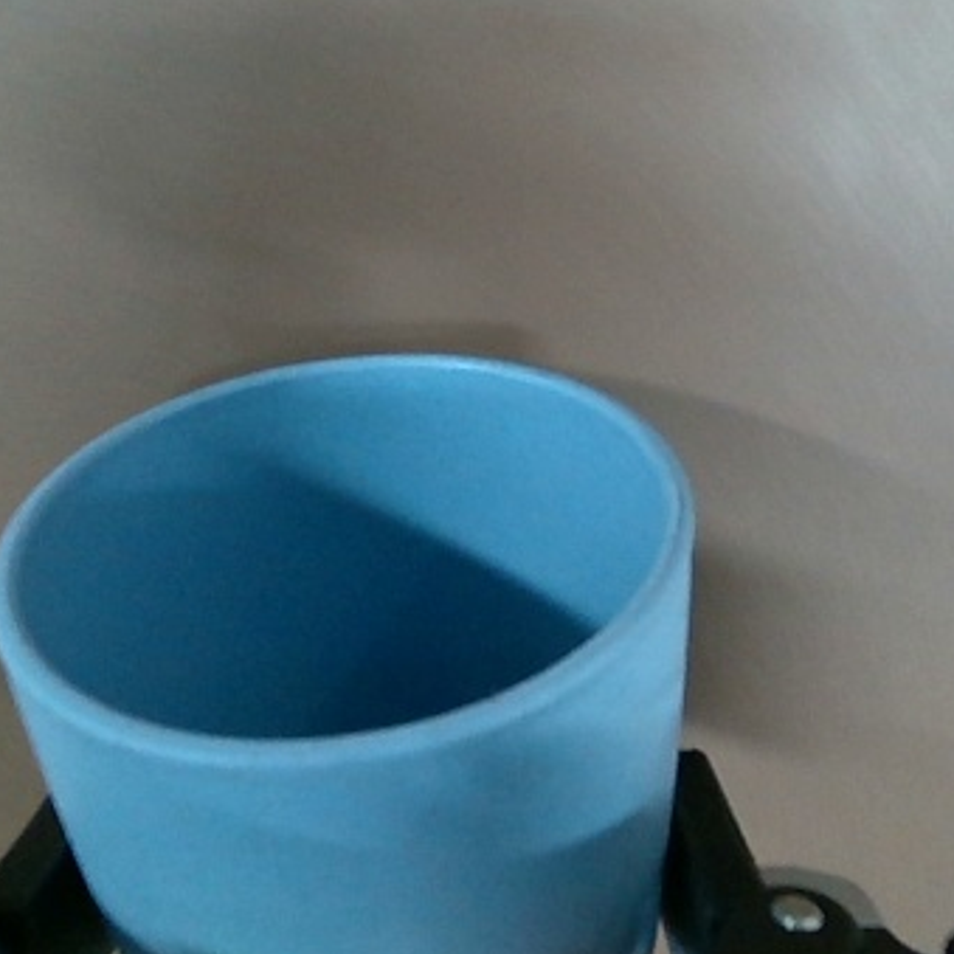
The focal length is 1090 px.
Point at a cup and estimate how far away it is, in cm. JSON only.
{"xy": [336, 628], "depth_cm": 16.2}
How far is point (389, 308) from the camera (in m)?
0.17
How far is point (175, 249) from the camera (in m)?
0.17
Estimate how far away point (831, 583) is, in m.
0.17
